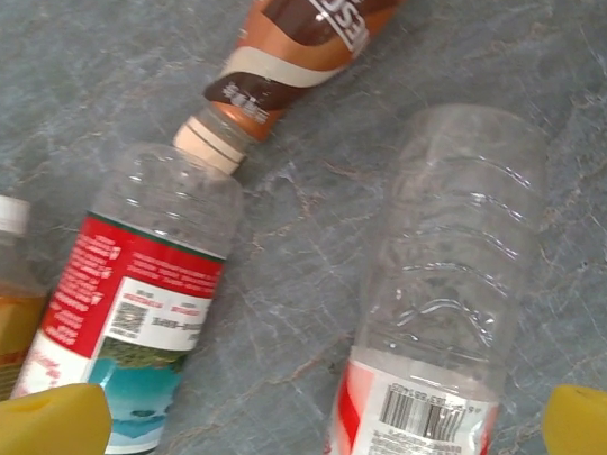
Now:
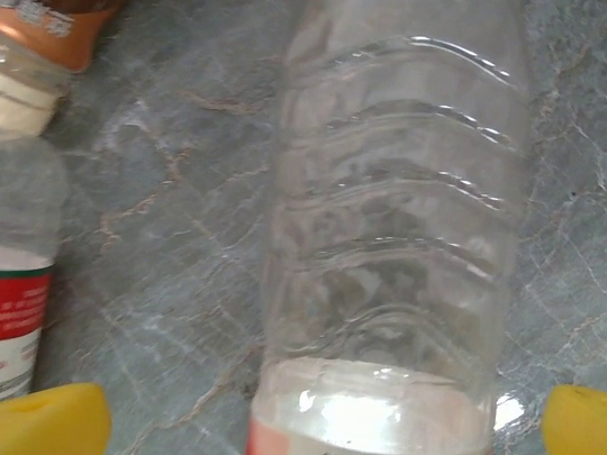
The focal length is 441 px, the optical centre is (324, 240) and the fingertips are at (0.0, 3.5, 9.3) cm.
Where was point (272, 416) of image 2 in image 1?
[364, 360]
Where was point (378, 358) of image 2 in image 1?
[432, 334]
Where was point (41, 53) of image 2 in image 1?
[246, 131]
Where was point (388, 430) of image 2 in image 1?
[433, 376]
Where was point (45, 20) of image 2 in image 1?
[255, 114]
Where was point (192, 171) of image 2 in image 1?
[318, 212]
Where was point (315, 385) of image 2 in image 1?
[393, 345]
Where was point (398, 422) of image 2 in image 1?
[440, 373]
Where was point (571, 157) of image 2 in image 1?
[586, 237]
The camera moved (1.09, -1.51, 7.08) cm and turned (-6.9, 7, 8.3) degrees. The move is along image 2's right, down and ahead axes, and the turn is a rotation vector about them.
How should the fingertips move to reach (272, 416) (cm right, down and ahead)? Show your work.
In image 1: (364, 360)
Lens distortion: small
Corrected for the turn = (364, 360) rotated by (6.9, -7, -8.3) degrees = (322, 301)
Disparity in y = 301 - 416 = -115 px
Pixels from centre = 301 - 240 = 61 px
Depth = (focal length × move down - pixels from centre × move ahead) / disparity = (441 × (-1.51) - 61 × 7.08) / (-115) = (-665.91 - 431.88) / (-115) = -1097.79 / (-115) = 9.5 cm
Right of the camera = (x - centre x) × depth / focal length = (272 - 324) × 9.5 / 441 = -1.1 cm
Down from the camera = (y - centre y) × depth / focal length = (416 - 240) × 9.5 / 441 = 3.8 cm
Offset = (right, down, depth) - fingertips = (-1.1, 3.8, 9.5) - (0.0, 3.5, 9.3) = (-1.1, 0.3, 0.2) cm
If I closed now, would that point be between the fingertips? yes
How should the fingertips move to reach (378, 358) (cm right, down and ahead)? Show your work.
In image 1: (432, 334)
Lens distortion: small
Corrected for the turn = (432, 334) rotated by (6.9, -7, -8.3) degrees = (383, 266)
Disparity in y = 266 - 358 = -92 px
Pixels from centre = 266 - 240 = 26 px
Depth = (focal length × move down - pixels from centre × move ahead) / disparity = (441 × (-1.51) - 26 × 7.08) / (-92) = (-665.91 - 184.08) / (-92) = -849.99 / (-92) = 9.2 cm
Right of the camera = (x - centre x) × depth / focal length = (378 - 324) × 9.2 / 441 = 1.1 cm
Down from the camera = (y - centre y) × depth / focal length = (358 - 240) × 9.2 / 441 = 2.5 cm
Offset = (right, down, depth) - fingertips = (1.1, 2.5, 9.2) - (0.0, 3.5, 9.3) = (1.1, -1.0, -0.1) cm
If I closed now, would that point be between the fingertips? yes
